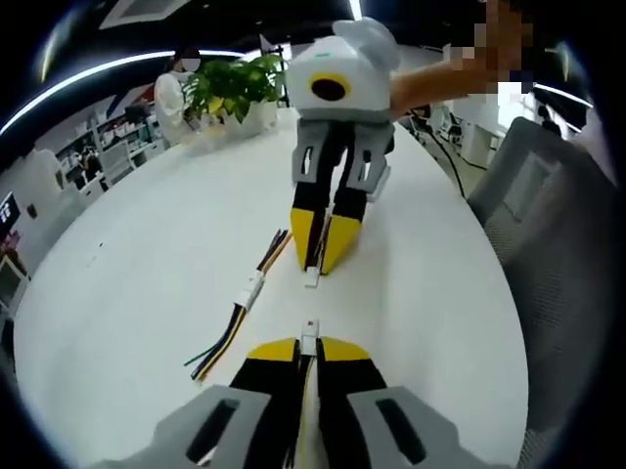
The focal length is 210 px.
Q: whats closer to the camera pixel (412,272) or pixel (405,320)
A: Pixel (405,320)
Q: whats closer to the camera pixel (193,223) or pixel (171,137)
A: Pixel (193,223)
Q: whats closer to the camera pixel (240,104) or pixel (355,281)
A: Pixel (355,281)
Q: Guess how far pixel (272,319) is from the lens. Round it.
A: 0.14 meters
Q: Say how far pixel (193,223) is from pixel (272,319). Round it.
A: 0.18 meters
